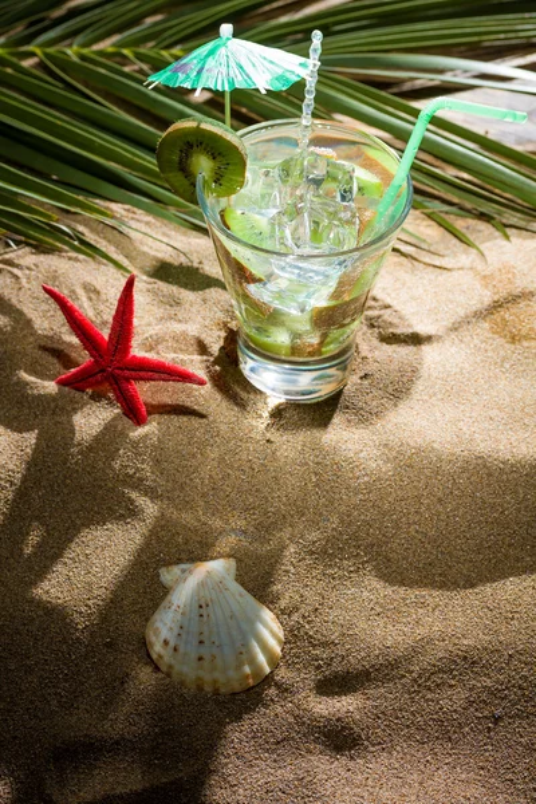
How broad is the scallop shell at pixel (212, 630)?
6.3 centimetres
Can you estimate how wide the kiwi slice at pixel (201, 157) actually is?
4.0 centimetres
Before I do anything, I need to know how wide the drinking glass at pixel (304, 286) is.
7.7 centimetres
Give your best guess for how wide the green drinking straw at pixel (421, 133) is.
0.6 centimetres
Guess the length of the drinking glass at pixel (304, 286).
13.3 centimetres
